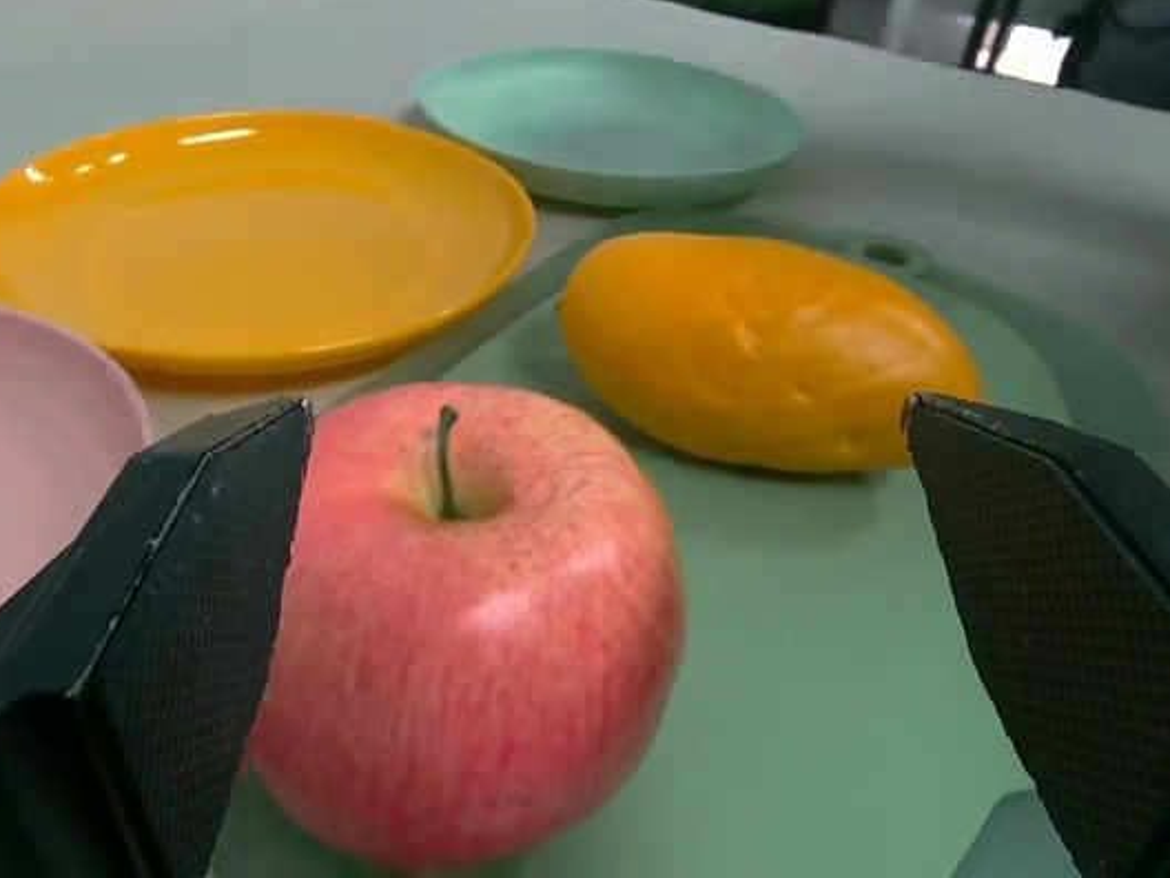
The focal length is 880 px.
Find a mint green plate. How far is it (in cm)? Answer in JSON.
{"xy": [612, 129], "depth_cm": 46.9}
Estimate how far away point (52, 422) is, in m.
0.22
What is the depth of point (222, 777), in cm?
7.5
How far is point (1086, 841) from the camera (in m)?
0.07
